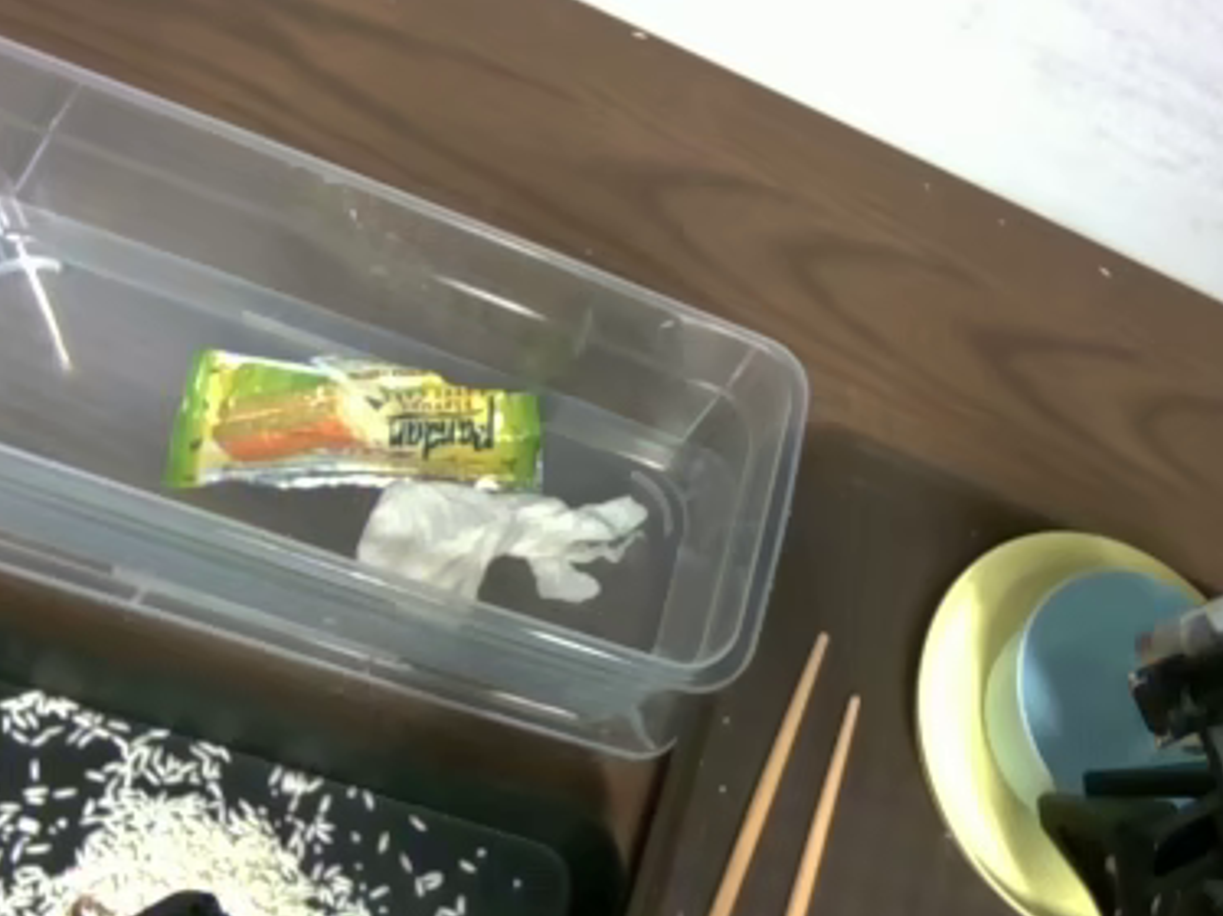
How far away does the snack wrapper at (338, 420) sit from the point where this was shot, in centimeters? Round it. Depth: 41 cm.
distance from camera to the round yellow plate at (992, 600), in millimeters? About 469 mm.
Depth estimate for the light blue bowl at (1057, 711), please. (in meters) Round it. I'd estimate 0.42 m.
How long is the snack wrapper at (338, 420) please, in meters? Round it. close to 0.13 m
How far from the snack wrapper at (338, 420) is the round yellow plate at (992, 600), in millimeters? Roughly 285 mm.
